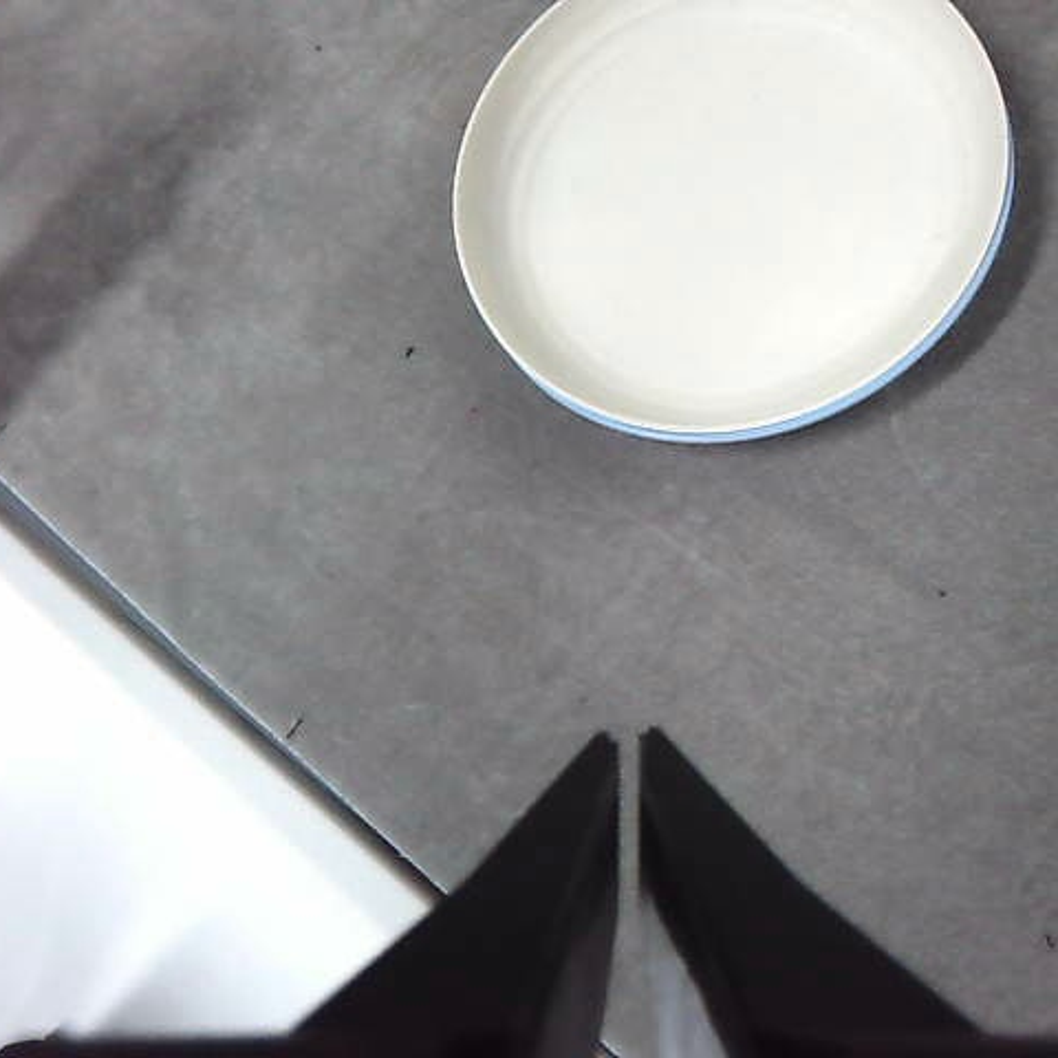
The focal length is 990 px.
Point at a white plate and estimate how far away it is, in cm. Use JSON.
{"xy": [730, 208], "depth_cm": 38.8}
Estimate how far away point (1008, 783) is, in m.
0.305
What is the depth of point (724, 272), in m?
0.380
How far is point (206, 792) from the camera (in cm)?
37.7
